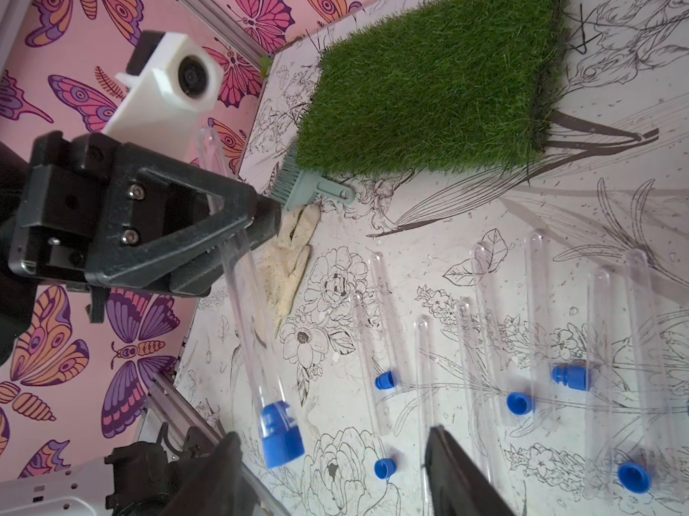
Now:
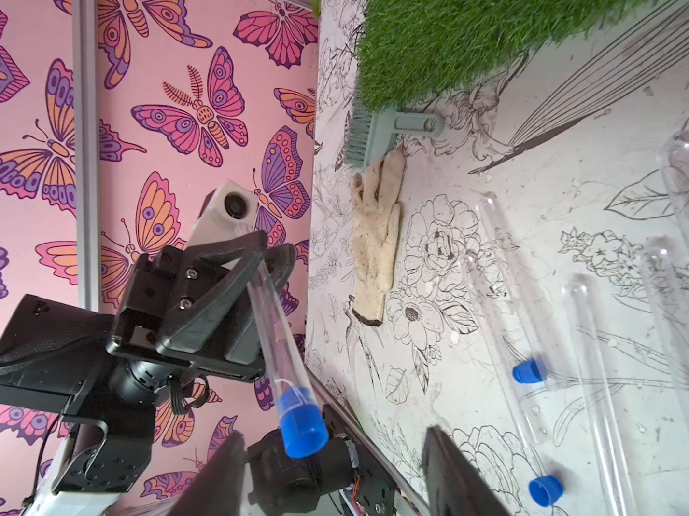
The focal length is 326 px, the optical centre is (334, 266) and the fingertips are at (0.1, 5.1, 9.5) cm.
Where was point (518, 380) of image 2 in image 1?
[378, 387]
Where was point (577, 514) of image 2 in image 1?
[402, 485]
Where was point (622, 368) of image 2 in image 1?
[440, 377]
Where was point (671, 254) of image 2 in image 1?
[470, 307]
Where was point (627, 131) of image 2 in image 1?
[458, 234]
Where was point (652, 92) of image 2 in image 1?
[471, 216]
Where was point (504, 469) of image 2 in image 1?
[357, 461]
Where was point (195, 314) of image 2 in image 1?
[148, 259]
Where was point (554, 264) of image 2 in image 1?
[411, 307]
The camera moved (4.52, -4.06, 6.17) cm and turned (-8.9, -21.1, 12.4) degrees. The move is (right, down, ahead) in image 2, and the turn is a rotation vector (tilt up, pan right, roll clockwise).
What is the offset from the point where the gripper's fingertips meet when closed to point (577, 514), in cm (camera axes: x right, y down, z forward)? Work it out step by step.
In image 1: (402, 485)
Lens distortion: small
Corrected for the turn = (402, 485) rotated by (8.9, 21.1, -12.4) degrees = (578, 416)
Shift in y = 416 - 514 = -98 px
Pixels from centre = 416 - 266 = 150 px
Depth = (focal length * move down - pixels from centre * move ahead) / shift = (326 * (-4.06) - 150 * 6.17) / (-98) = (-1323.56 - 925.5) / (-98) = -2249.06 / (-98) = 22.9 cm
Right of the camera ≈ 17.1 cm
Down from the camera ≈ 16.3 cm
From the fingertips = (right, down, depth) - fingertips = (17.1, 16.3, 22.9) - (0.1, 5.1, 9.5) = (17.0, 11.2, 13.4) cm
Would closing now pinch that exact spot? no
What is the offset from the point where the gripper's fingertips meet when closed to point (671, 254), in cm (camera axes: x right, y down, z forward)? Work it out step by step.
In image 1: (470, 307)
Lens distortion: small, but non-square pixels can throw off triangulation
Estimated depth ≈ 18.1 cm
Right of the camera = (x - centre x) * depth / focal length = (671 - 334) * 18.1 / 326 = 18.7 cm
Down from the camera = (y - centre y) * depth / focal length = (254 - 266) * 18.1 / 326 = -0.7 cm
From the fingertips = (right, down, depth) - fingertips = (18.7, -0.7, 18.1) - (0.1, 5.1, 9.5) = (18.6, -5.8, 8.6) cm
Would closing now pinch that exact spot? no
